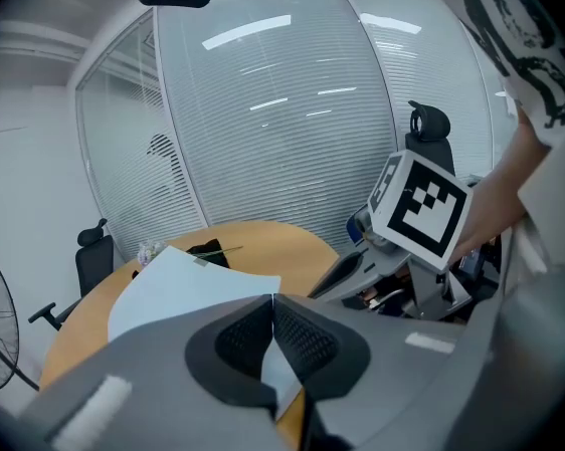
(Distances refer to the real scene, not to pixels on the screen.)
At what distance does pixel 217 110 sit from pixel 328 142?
1.818 feet

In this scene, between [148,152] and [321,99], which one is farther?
[148,152]

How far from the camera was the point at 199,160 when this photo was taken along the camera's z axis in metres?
0.684

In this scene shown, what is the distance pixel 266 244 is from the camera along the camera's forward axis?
1.582 ft

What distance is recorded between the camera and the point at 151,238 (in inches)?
34.84

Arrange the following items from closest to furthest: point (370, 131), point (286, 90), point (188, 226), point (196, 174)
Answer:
1. point (286, 90)
2. point (370, 131)
3. point (196, 174)
4. point (188, 226)

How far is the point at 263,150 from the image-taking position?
2.192 ft

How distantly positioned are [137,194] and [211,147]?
2.147 ft

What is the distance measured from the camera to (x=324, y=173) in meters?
0.704

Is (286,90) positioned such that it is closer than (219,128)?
Yes

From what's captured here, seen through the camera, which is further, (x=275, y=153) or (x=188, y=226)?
(x=188, y=226)

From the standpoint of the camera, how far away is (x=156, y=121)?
0.575 metres

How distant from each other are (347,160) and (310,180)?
0.209 meters

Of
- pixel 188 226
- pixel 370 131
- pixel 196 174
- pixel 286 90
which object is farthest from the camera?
pixel 188 226

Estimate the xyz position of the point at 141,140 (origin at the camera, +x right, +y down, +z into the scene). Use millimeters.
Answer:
(-838, -512, 613)

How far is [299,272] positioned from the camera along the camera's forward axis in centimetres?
33.5

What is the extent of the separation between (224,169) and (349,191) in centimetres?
64.4

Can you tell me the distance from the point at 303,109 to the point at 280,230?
1.825 feet

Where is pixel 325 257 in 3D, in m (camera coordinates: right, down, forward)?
(0.105, 0.079, 0.363)

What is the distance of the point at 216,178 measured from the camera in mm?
724

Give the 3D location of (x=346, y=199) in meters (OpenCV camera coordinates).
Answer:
(0.331, -0.134, 0.749)

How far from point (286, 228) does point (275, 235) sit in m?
0.058

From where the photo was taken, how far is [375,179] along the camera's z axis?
697 mm
